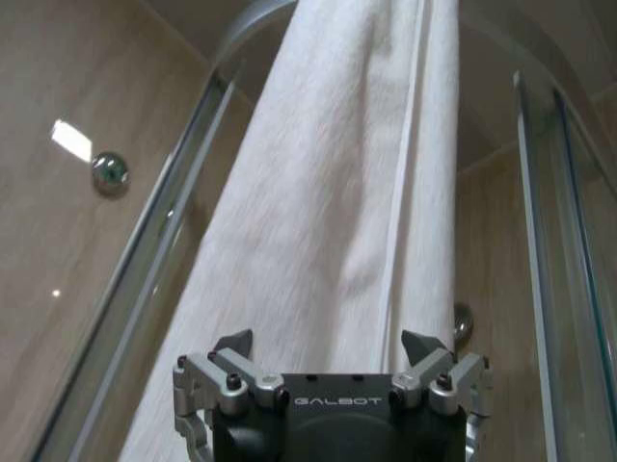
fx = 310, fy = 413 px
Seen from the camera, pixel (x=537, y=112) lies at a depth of 51 cm.
